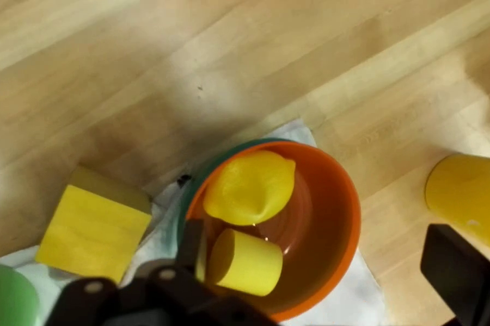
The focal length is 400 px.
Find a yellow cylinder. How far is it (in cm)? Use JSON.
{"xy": [249, 263], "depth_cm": 26.0}
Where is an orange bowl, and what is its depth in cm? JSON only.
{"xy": [331, 233], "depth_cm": 29.7}
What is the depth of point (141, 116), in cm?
27.5
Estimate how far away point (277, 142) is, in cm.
24.3
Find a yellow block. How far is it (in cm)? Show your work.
Pixel: (95, 233)
Opposite edges: (76, 273), (117, 182)
Apparent size = sqrt((117 - 76)^2 + (273 - 182)^2) = 100 px
Physical size ≈ 6.3 cm
Distance = focal length * physical size / apparent size = 400 * 6.3 / 100 = 25.2 cm
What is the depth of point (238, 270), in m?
0.257
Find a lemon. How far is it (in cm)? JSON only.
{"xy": [253, 187], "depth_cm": 24.4}
